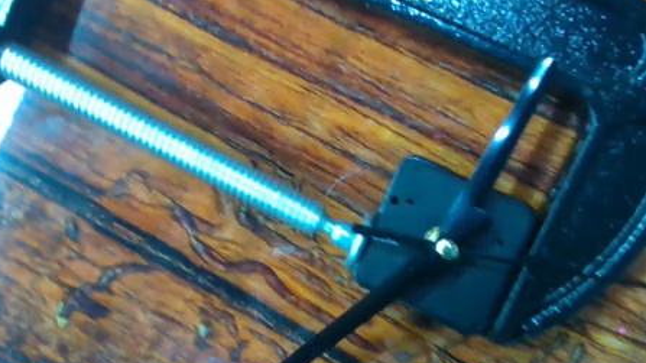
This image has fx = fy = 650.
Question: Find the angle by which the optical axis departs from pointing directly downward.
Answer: Approximately 6 degrees.

